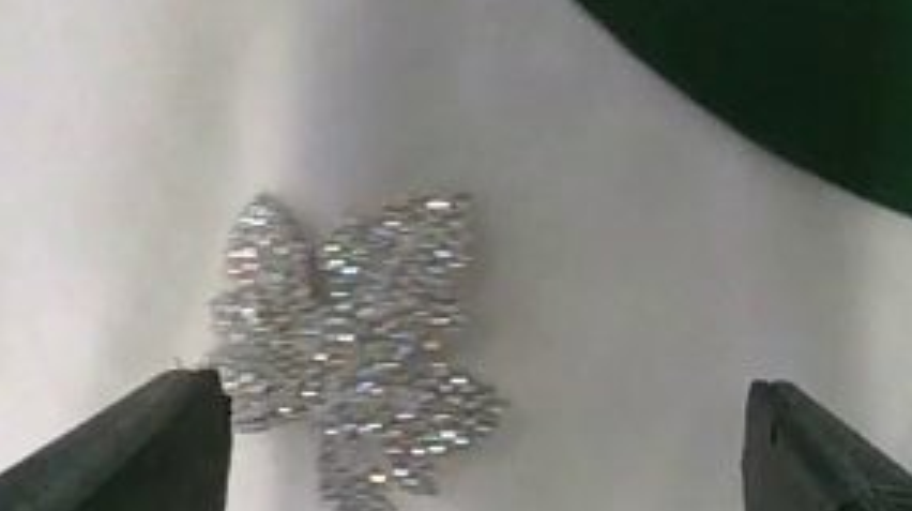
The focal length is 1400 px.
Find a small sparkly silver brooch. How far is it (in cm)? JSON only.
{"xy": [342, 322], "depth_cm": 16.8}
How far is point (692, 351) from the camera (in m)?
0.163
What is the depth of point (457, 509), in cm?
17.4
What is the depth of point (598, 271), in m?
0.162
